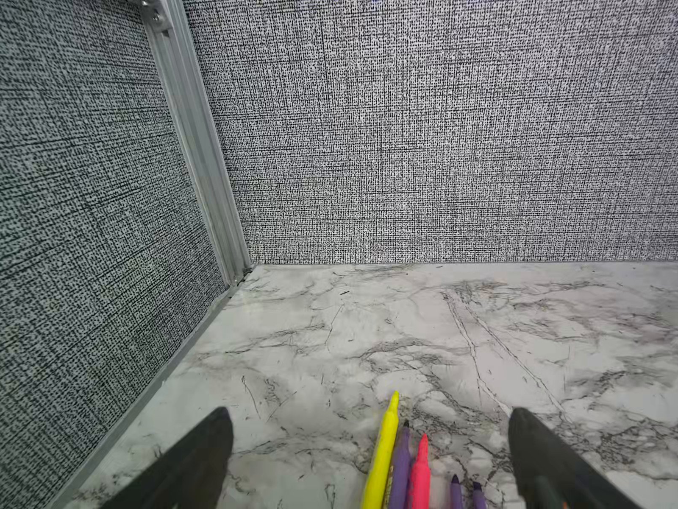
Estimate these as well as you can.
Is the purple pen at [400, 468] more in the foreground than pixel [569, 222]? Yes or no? Yes.
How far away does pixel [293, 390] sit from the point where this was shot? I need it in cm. 30.2 centimeters.
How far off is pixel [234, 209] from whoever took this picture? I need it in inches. 21.0 inches.
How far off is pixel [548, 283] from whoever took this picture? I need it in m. 0.401 meters.
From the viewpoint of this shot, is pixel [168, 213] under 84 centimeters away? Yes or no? Yes.
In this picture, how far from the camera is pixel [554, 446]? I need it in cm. 6.9 centimeters.
